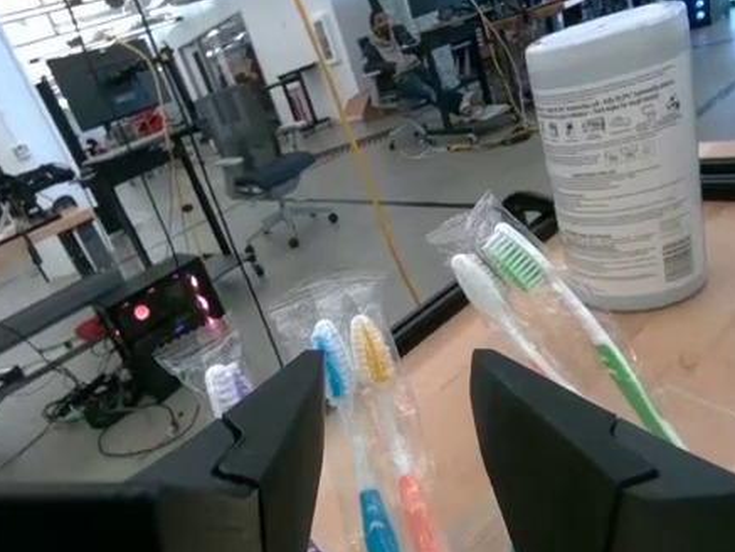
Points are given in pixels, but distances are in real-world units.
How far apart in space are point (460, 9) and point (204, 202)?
276.5 centimetres

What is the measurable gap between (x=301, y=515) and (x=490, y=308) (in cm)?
17.0

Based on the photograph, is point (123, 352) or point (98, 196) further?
point (98, 196)

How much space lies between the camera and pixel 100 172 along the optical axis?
284.6 cm

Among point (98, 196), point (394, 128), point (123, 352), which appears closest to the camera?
point (123, 352)

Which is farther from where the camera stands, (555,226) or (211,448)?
(555,226)

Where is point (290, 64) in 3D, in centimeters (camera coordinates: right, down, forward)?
(-83.7, -227.8, 582.8)

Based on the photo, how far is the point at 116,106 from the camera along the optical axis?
2757 millimetres

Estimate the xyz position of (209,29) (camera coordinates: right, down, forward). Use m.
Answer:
(-1.639, -2.553, 5.542)

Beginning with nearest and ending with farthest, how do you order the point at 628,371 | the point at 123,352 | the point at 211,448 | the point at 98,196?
the point at 211,448 < the point at 628,371 < the point at 123,352 < the point at 98,196

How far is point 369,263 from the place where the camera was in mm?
2918

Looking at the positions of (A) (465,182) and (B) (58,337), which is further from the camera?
(A) (465,182)

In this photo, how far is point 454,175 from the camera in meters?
3.865

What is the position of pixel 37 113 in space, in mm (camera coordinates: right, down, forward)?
(-2752, -1355, 4394)

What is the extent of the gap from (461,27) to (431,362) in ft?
14.567

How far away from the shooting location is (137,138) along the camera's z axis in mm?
2964

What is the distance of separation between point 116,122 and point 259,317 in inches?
50.41

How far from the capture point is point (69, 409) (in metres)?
2.450

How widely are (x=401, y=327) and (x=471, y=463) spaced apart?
166mm

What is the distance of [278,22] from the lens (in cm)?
567.5

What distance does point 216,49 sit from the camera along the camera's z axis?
565.3 centimetres

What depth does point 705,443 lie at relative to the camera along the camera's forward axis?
30.5 cm

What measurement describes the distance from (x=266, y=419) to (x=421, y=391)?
36.3 cm
